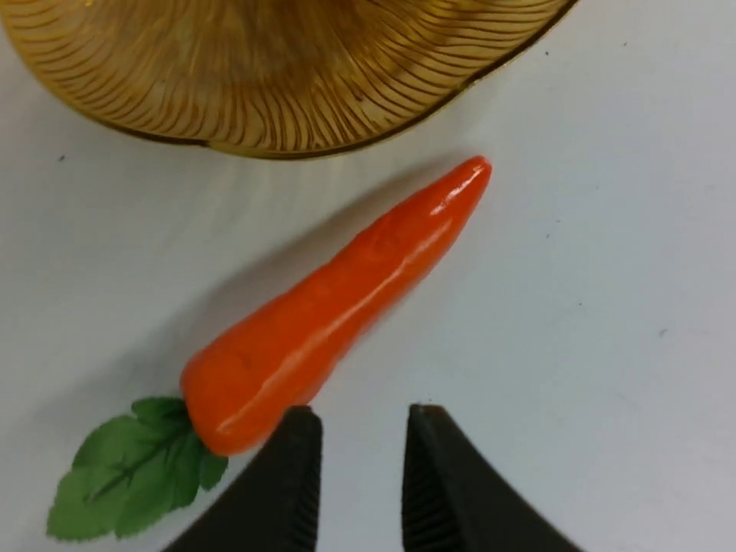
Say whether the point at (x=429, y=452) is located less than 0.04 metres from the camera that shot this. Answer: Nope.
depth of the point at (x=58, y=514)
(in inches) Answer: 9 inches.
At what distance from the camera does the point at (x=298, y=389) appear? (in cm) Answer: 24 centimetres.
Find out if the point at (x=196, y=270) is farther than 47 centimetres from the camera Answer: Nope.
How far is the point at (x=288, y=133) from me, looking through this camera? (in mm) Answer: 242 millimetres.
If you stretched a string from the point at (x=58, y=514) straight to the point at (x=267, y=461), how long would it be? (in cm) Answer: 16 centimetres.
